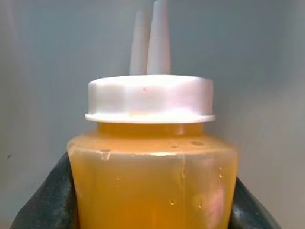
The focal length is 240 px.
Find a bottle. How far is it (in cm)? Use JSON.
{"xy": [152, 195], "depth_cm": 5.7}
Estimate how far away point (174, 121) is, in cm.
6.1
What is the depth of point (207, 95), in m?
0.073
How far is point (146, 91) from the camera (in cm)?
6.2
